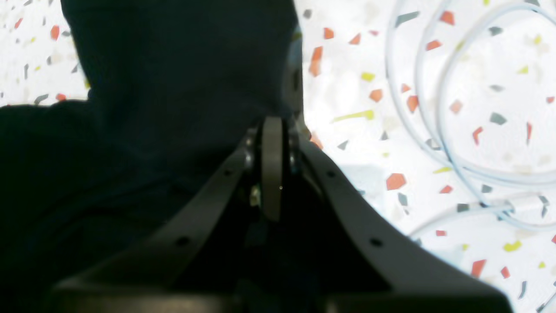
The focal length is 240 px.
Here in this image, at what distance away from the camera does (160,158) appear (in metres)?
0.172

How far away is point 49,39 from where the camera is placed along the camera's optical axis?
21.4cm

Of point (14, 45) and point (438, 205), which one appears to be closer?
point (438, 205)

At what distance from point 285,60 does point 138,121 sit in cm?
11.4

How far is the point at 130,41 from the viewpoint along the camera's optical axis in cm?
17.0

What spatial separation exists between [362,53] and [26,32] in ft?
1.004

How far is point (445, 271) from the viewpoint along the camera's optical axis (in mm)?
49

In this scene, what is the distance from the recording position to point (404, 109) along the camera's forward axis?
0.544 feet

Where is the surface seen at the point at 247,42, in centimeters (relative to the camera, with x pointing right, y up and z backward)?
(-2.1, 7.7, -16.1)

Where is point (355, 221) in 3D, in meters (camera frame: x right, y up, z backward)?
(0.020, -0.017, -0.063)

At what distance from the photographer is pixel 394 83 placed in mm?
165

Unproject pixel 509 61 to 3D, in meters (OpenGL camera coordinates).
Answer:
(0.151, 0.062, -0.153)

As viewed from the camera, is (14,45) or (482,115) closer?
(482,115)

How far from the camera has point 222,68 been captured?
0.165 meters

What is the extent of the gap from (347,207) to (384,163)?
0.117 m

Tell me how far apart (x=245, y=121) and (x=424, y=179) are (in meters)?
0.132

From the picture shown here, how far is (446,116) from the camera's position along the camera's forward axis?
16.2 cm

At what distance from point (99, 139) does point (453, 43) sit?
258 mm

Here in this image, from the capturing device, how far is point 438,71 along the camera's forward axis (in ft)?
0.526

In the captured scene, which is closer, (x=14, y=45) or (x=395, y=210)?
(x=395, y=210)

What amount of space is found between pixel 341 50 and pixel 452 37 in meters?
0.072
